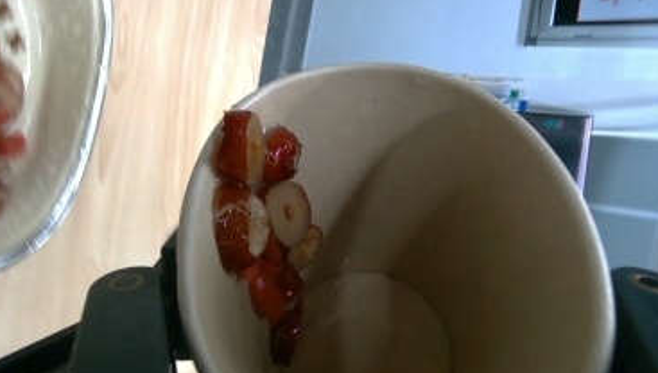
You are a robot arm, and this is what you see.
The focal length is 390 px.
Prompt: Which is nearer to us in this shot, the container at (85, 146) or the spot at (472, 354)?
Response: The closer one is the spot at (472, 354).

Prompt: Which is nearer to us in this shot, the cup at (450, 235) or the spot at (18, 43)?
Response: The closer one is the cup at (450, 235).

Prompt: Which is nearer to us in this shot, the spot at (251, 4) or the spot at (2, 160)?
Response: The closer one is the spot at (2, 160).

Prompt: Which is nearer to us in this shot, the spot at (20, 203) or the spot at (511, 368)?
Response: The closer one is the spot at (511, 368).

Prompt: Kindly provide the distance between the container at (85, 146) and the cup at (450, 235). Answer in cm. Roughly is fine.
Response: The distance is about 14 cm.

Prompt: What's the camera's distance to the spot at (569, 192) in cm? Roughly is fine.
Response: Maybe 7 cm.

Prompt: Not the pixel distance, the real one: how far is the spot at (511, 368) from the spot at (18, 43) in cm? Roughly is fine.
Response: approx 20 cm

